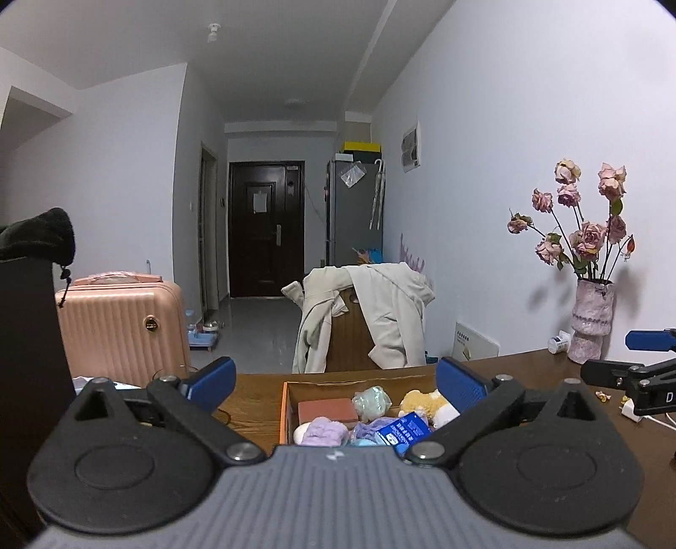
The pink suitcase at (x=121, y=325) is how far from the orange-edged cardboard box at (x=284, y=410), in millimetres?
330
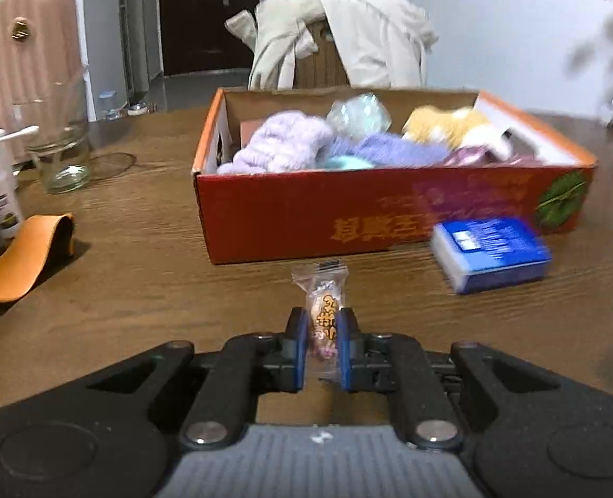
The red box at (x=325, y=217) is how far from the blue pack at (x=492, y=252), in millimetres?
115
